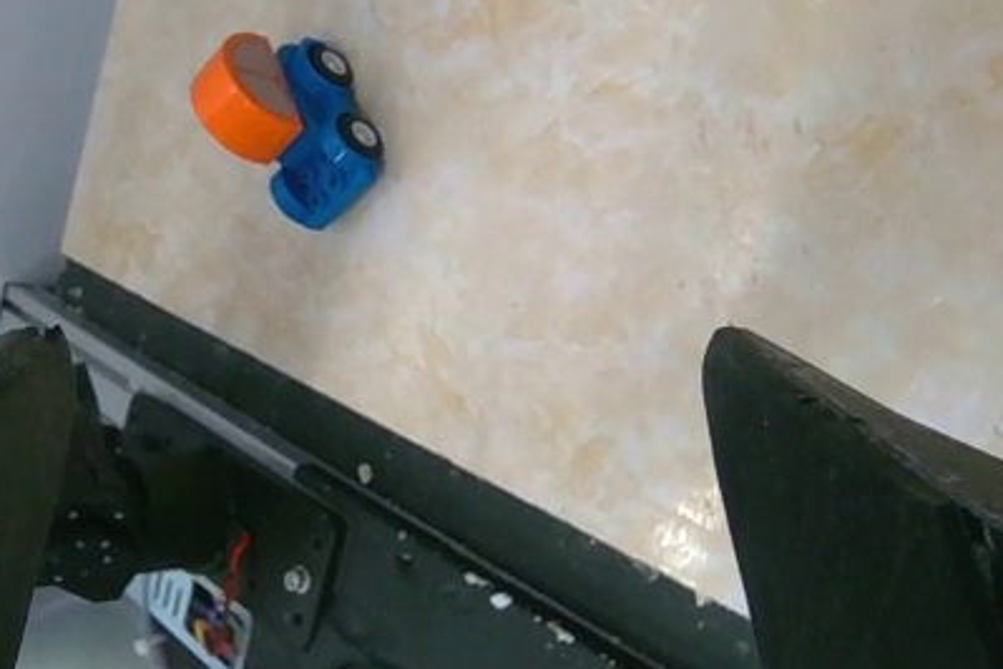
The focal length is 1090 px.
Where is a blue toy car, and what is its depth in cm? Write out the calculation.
Pixel: (277, 106)
Opposite edges: (227, 40), (365, 190)
Apparent size = sqrt((365 - 227)^2 + (190 - 40)^2) = 204 px
True size: about 10.1 cm
Depth = focal length * true size / apparent size = 1090 * 10.1 / 204 = 54.0 cm
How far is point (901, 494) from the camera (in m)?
0.09
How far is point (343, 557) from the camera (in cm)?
53.2
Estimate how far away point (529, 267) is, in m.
0.48
